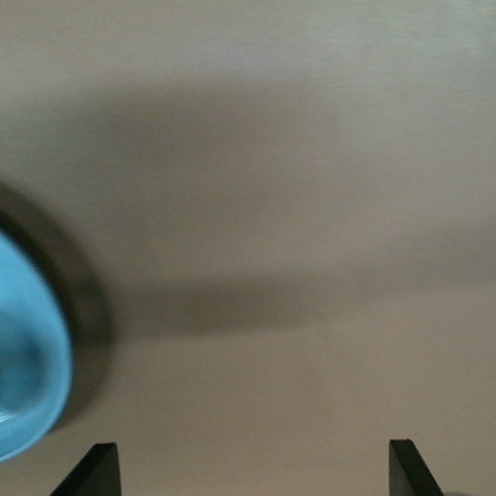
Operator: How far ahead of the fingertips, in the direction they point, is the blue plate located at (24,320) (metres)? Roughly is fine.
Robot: 0.12
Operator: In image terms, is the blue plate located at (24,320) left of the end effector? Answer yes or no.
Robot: yes
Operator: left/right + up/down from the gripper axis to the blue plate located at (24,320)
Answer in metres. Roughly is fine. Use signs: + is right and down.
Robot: [-0.15, -0.02]
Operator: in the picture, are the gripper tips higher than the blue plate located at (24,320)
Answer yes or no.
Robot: no
